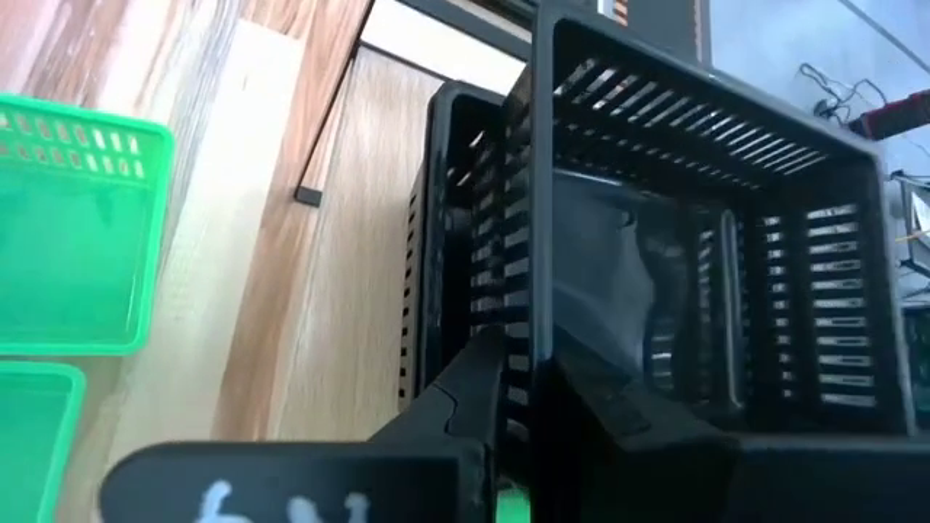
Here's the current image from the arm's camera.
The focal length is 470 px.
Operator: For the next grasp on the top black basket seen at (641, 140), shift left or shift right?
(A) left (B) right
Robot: B
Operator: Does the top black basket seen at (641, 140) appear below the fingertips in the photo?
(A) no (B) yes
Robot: A
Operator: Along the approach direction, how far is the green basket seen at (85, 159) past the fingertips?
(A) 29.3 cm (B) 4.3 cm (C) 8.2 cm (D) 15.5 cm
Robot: D
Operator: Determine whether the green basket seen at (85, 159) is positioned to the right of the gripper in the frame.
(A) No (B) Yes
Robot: A
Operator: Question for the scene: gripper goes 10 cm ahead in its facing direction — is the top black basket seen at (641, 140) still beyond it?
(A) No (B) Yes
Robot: A
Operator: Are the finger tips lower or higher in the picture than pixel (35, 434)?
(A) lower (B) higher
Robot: B
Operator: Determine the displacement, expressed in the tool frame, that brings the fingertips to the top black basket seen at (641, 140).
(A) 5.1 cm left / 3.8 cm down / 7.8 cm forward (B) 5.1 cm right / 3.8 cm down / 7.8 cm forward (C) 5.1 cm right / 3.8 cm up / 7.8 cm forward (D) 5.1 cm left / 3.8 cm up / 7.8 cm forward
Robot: C
